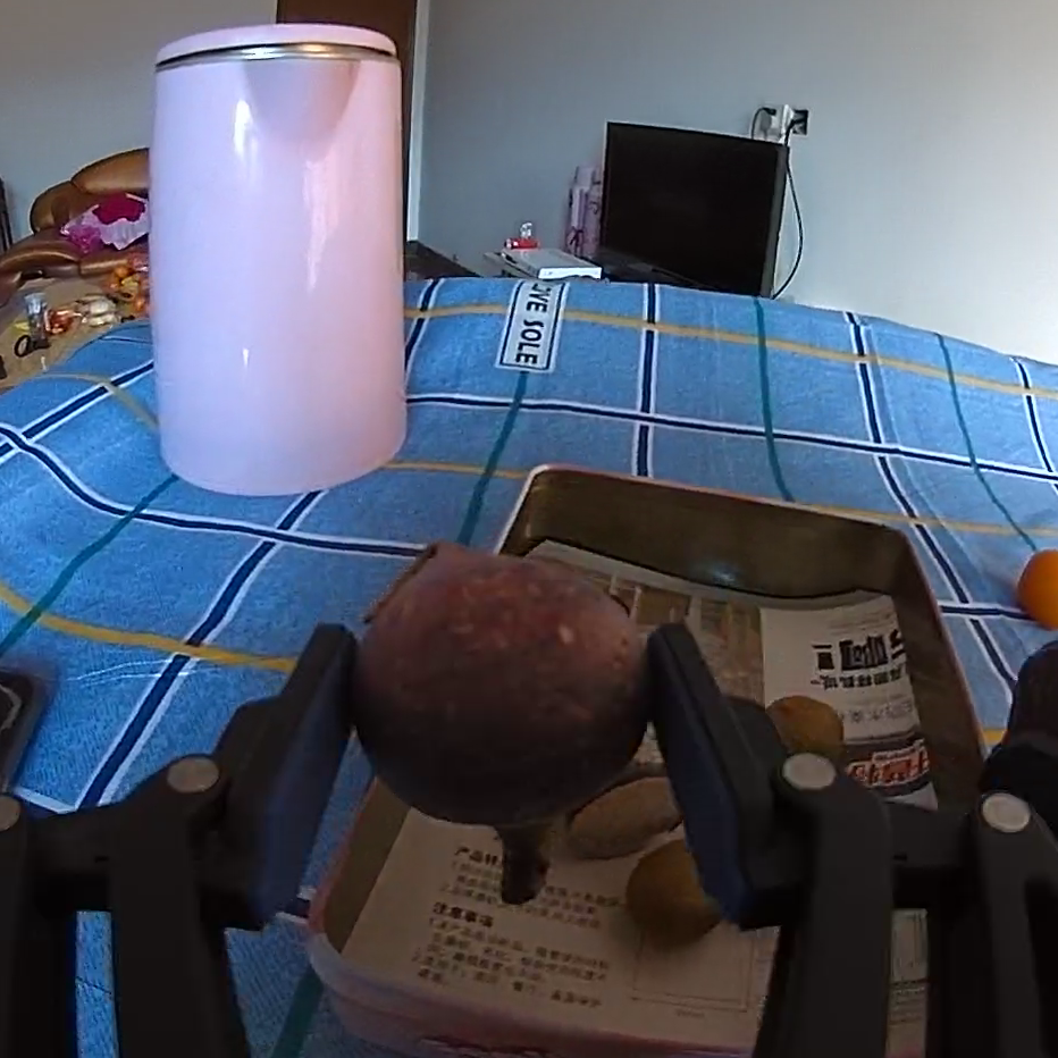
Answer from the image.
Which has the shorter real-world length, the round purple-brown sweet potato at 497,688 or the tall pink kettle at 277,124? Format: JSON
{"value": "round purple-brown sweet potato"}
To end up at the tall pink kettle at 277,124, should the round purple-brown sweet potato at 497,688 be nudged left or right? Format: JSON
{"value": "left"}
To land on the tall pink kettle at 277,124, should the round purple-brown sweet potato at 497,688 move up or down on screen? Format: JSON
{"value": "up"}
